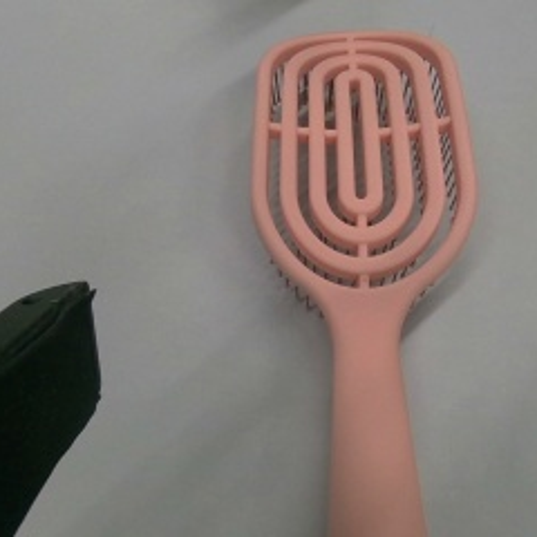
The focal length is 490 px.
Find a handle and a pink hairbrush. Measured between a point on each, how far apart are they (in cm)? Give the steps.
Handle: at (374, 504), depth ≈ 12.5 cm
Pink hairbrush: at (363, 153), depth ≈ 16.7 cm
Offset in the image plane ≈ 10.1 cm
Depth offset = 16.7 - 12.5 = 4.2 cm
Distance = sqrt(offset in the image plane^2 + depth offset^2) = sqrt(10.1^2 + 4.2^2) = 10.9 cm
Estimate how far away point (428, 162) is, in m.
0.161
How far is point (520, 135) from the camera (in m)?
0.211
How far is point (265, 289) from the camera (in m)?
0.179
